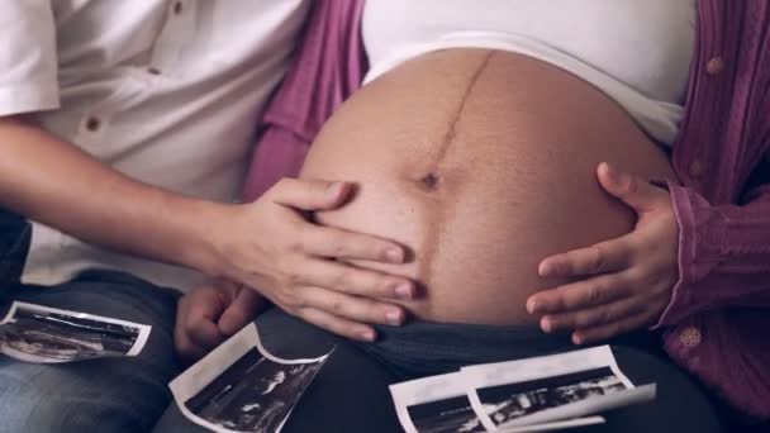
Report the depth value at the ultrasound photo at [546, 393].
A. 817 millimeters
B. 561 millimeters
Answer: A
